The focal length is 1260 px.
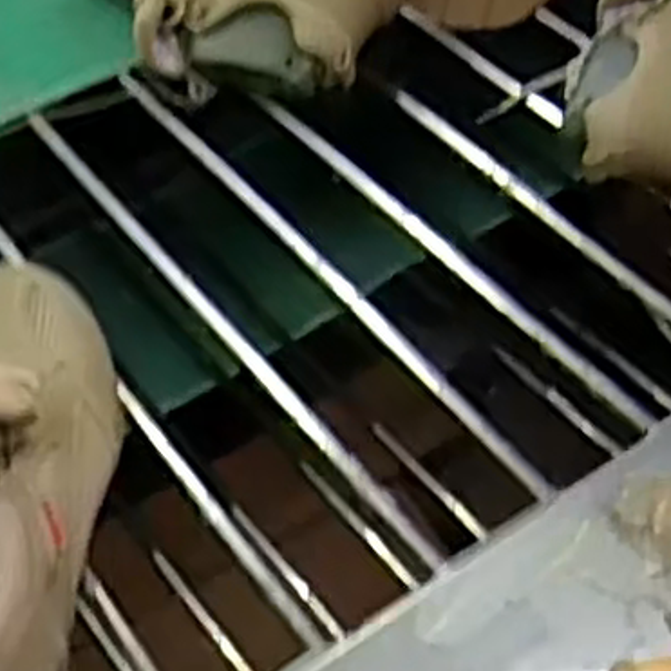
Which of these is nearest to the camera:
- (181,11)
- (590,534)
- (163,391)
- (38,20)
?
(590,534)

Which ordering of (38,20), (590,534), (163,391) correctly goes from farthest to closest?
(163,391) → (38,20) → (590,534)

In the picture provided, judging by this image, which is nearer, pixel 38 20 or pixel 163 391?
pixel 38 20

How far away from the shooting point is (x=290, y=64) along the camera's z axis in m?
0.871

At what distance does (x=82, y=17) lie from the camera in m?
0.991

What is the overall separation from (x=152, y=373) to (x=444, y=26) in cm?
41.5

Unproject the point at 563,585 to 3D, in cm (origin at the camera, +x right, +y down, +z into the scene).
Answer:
(10.2, 11.2, 55.5)

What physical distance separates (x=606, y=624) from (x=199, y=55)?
0.524 metres

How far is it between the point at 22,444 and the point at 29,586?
0.072 meters

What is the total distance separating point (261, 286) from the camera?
4.004 ft

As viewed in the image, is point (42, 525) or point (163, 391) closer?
point (42, 525)

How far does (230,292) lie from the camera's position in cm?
125.3

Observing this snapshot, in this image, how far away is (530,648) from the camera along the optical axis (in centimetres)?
53.4

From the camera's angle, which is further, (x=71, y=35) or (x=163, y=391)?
(x=163, y=391)

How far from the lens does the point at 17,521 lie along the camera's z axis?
56.4cm

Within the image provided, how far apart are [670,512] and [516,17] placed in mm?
463

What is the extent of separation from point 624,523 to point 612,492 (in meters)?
0.020

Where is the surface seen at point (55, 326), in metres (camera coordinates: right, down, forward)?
(-0.144, -0.004, 0.668)

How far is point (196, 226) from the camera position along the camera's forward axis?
126.5 cm

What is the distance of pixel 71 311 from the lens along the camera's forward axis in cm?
68.7

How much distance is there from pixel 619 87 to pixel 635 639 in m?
0.370

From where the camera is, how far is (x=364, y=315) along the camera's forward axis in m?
0.756

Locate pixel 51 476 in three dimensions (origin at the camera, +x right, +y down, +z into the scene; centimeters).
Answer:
(-13.2, 6.6, 60.0)
